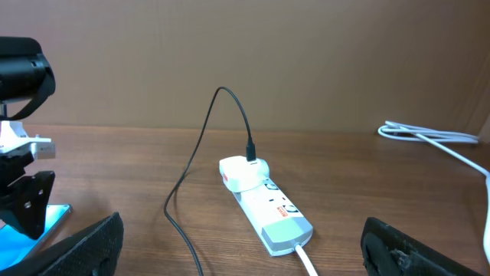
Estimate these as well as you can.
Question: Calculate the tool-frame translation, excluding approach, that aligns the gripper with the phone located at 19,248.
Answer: Left 10.9 in; down 7.1 in.

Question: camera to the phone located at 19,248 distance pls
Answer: ~12.0 in.

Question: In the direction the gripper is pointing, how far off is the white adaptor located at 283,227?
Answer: ~6.5 in.

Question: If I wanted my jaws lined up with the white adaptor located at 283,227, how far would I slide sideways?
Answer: Right 2.0 in.

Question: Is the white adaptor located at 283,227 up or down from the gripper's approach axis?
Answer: Down.

